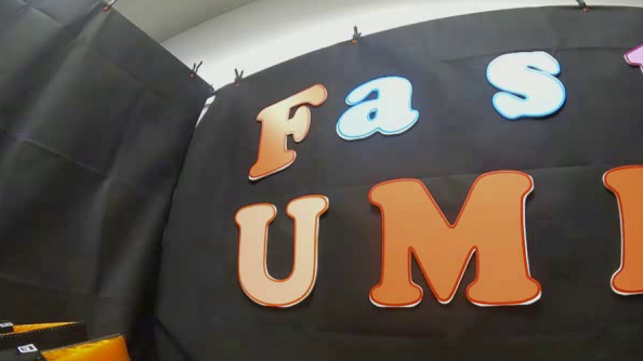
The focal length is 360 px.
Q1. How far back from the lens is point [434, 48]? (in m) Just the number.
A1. 0.941

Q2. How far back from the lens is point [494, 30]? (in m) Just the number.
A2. 0.869

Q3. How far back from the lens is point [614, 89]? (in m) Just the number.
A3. 0.590

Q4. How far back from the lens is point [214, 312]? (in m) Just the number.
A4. 0.867

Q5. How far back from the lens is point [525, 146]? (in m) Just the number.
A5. 0.650

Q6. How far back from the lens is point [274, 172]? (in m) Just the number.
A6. 0.990

